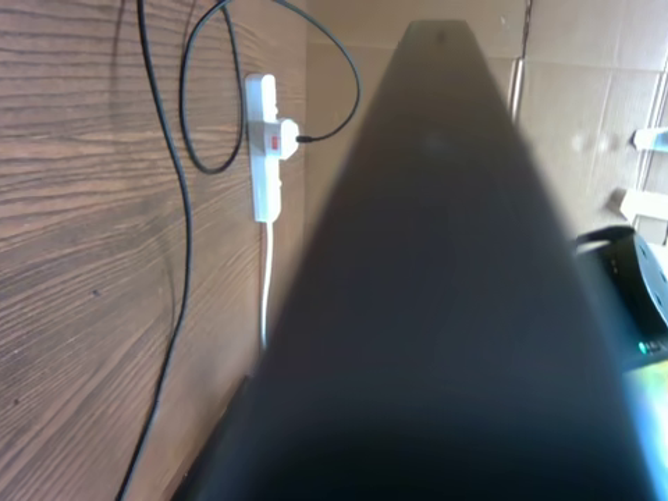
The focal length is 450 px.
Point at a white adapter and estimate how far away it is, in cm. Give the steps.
Position in the image: (274, 131)
Edges: (268, 74), (280, 211)
Apparent span = √((280 − 268)² + (211 − 74)²) = 138 px
Real span ≈ 19.7 cm
Distance = focal length × real span / apparent span = 450 × 19.7 / 138 = 64.2 cm
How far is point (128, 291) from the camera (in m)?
0.361
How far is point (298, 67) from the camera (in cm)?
85.8
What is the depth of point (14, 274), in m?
0.251
